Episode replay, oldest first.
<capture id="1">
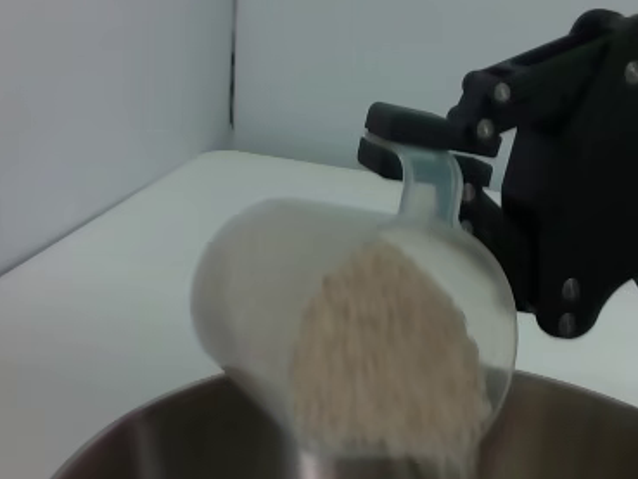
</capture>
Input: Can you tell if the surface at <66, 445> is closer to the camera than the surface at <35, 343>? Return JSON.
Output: {"result": true}
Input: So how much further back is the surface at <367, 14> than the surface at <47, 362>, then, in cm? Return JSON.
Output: {"result_cm": 28.6}
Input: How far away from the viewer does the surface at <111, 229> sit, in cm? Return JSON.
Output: {"result_cm": 69.3}
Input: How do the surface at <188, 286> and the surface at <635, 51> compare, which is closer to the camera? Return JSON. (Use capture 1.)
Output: {"result": "surface at <635, 51>"}
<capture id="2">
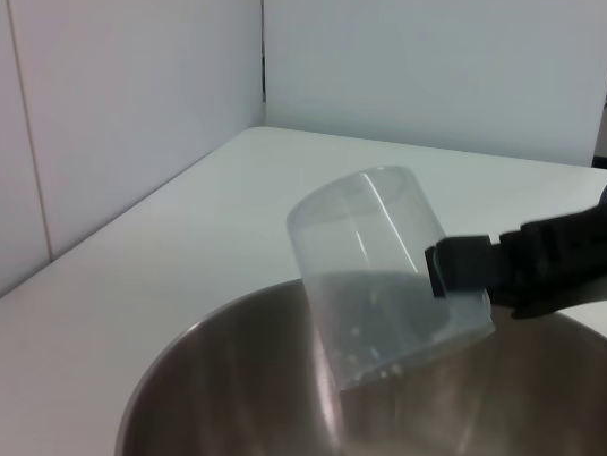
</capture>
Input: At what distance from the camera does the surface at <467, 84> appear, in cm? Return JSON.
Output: {"result_cm": 76.9}
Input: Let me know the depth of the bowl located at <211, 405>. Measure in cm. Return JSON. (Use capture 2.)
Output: {"result_cm": 31.4}
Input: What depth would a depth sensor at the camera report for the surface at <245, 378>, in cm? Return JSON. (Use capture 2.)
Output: {"result_cm": 33.1}
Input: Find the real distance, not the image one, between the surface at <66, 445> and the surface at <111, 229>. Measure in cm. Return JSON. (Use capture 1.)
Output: {"result_cm": 25.2}
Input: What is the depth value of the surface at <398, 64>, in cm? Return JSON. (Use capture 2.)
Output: {"result_cm": 78.7}
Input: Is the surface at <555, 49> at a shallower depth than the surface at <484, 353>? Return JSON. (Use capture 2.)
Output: {"result": false}
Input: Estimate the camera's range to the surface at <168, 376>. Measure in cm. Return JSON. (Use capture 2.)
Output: {"result_cm": 28.9}
